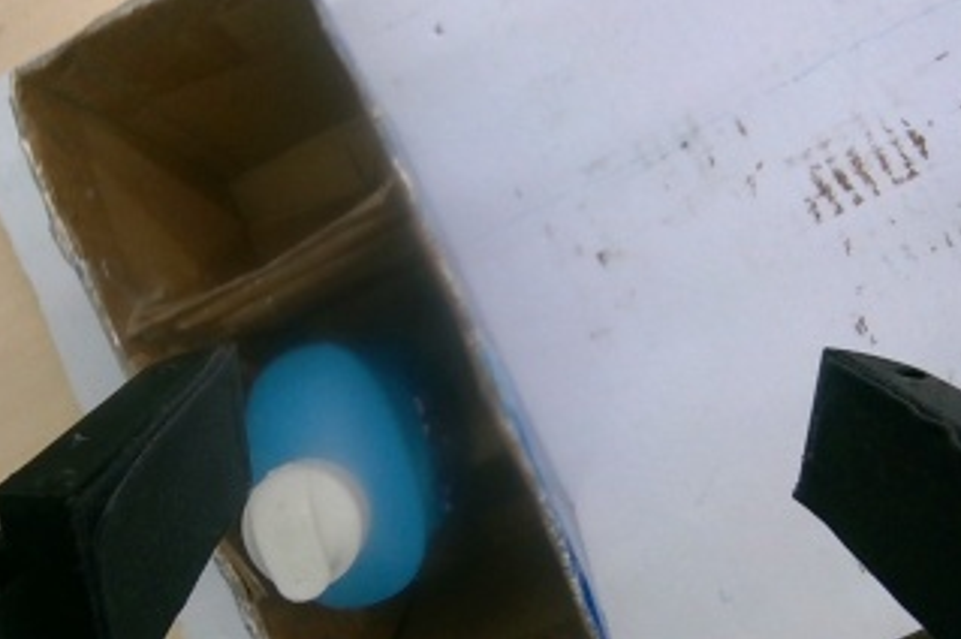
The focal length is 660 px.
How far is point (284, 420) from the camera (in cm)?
19.6
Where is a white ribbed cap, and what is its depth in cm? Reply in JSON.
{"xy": [335, 495], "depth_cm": 16.9}
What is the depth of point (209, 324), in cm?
24.1
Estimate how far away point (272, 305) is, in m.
0.268
